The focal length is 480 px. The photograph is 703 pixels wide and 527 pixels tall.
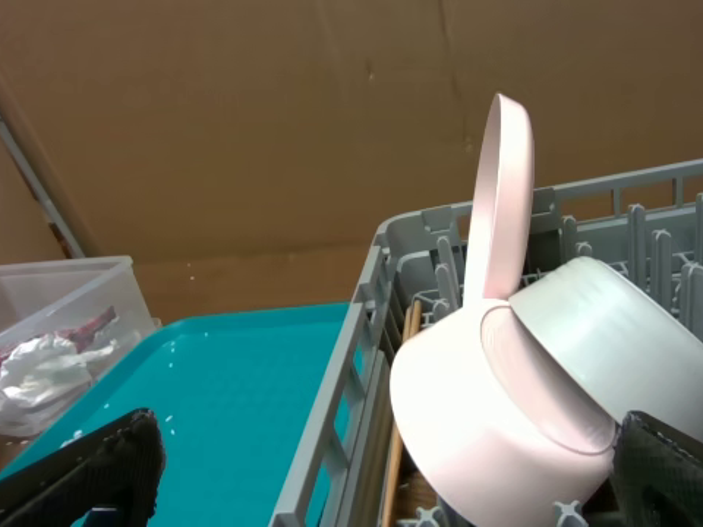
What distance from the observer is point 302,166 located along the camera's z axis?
0.683 m

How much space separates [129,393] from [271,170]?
35.7cm

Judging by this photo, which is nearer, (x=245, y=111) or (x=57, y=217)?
(x=245, y=111)

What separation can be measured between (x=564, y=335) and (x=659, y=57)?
40.1 centimetres

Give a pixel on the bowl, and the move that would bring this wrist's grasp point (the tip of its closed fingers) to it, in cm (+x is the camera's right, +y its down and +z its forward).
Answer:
[492,410], offset (5.2, 2.7, 10.0)

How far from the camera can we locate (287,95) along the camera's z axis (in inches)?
25.18

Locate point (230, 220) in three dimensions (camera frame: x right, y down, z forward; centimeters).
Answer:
(-19.4, -7.0, 78.7)

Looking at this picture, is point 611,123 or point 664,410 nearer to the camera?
point 664,410

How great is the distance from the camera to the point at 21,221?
998 millimetres

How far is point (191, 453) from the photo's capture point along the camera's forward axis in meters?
0.390

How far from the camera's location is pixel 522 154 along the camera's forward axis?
0.257m

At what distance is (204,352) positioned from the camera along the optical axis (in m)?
0.534

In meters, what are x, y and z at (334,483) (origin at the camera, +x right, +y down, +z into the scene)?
(-0.008, 0.107, 0.232)

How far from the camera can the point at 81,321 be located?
511mm

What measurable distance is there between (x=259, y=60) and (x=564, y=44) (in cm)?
37.7

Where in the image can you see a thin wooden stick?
(394, 438)

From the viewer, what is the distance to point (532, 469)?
18.9 cm

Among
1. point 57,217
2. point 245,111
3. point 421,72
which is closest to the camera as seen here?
point 421,72

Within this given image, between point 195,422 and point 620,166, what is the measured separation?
511 millimetres
